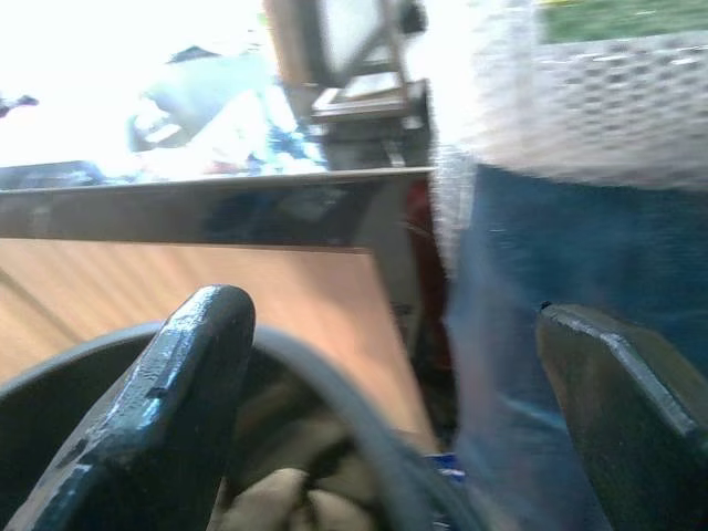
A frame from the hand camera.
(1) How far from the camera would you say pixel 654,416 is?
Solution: 63mm
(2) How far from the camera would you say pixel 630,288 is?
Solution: 238mm
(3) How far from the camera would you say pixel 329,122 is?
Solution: 457mm
